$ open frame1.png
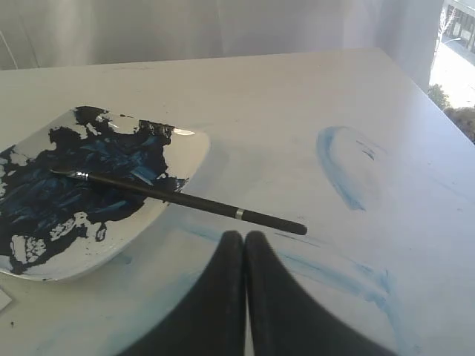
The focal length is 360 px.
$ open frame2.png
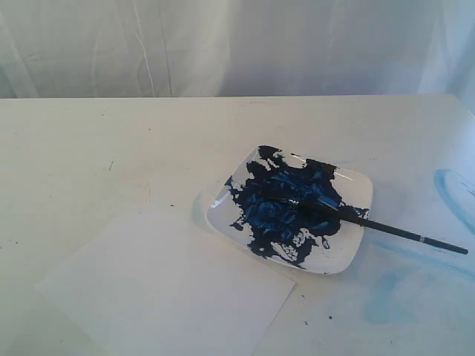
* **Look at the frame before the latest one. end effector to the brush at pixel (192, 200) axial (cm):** 20.1
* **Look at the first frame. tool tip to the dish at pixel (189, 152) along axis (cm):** 30.7
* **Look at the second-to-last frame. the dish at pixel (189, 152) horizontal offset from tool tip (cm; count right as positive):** -5.4
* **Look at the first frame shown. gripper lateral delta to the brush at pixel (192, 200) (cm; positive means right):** -4.0
